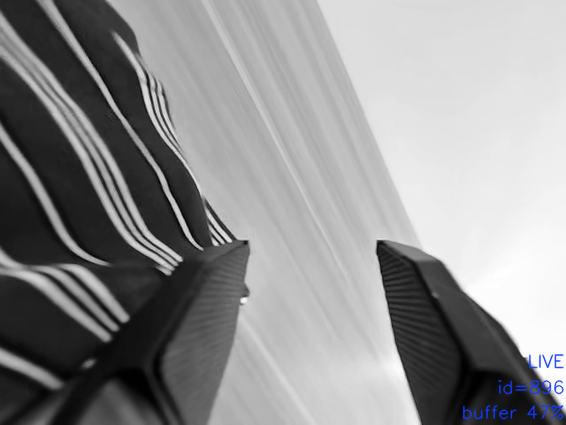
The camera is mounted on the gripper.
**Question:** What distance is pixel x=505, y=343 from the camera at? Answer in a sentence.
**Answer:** From the viewpoint of this photo, pixel x=505, y=343 is 5 centimetres away.

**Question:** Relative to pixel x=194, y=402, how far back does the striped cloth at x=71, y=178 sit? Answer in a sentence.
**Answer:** Subtracting the depth of pixel x=194, y=402 from that of the striped cloth at x=71, y=178 gives 4 centimetres.

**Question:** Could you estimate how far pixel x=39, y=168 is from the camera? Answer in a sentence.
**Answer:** Pixel x=39, y=168 is at a depth of 10 centimetres.

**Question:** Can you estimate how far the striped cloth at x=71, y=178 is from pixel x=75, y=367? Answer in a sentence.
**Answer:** The 3D distance between pixel x=75, y=367 and the striped cloth at x=71, y=178 comes to 7 centimetres.

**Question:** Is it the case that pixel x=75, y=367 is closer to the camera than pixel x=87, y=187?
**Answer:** Yes

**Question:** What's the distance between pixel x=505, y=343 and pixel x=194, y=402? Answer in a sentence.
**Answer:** The distance separating pixel x=505, y=343 and pixel x=194, y=402 is roughly 7 centimetres.

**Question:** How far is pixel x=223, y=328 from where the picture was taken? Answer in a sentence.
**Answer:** The z-distance from the camera to pixel x=223, y=328 is 8 centimetres.

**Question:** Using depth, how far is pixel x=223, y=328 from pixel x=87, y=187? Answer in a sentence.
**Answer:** As the crow flies, pixel x=223, y=328 to pixel x=87, y=187 is 9 centimetres.

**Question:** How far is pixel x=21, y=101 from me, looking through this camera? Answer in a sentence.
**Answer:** The photo places pixel x=21, y=101 at a depth of 10 centimetres.

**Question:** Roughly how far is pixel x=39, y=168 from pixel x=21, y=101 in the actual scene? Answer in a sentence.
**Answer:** The estimated distance from pixel x=21, y=101 to pixel x=39, y=168 is 3 centimetres.

